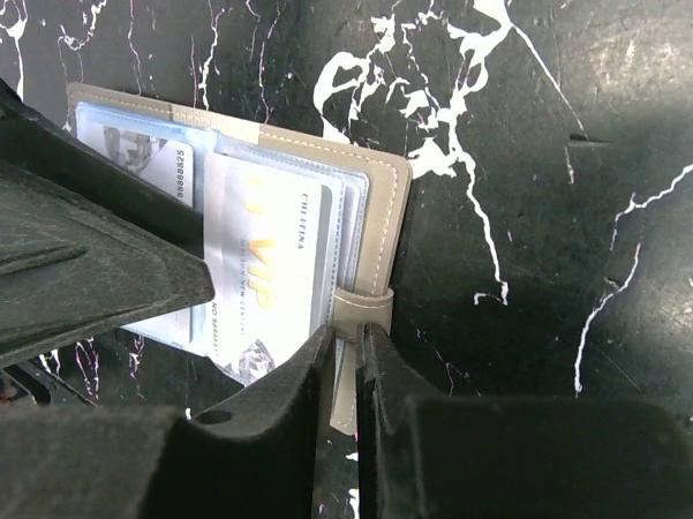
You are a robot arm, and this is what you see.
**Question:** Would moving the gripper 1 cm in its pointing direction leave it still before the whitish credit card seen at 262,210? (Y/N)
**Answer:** Y.

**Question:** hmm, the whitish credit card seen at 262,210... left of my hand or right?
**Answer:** I'd say left.

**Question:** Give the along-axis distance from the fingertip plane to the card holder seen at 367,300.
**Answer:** 6 mm along the approach axis.

